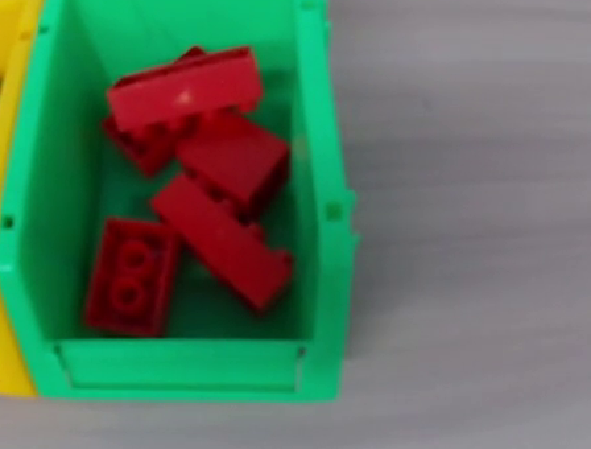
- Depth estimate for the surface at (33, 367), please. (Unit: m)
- Approximately 0.189 meters.
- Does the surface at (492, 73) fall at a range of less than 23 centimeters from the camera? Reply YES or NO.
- NO.
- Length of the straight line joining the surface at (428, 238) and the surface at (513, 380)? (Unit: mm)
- I get 78 millimeters.
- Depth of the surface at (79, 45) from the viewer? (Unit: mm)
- Roughly 232 millimeters.
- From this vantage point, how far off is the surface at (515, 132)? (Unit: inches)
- It's about 10.9 inches away.
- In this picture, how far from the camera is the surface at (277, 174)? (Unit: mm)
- It's about 239 millimeters away.
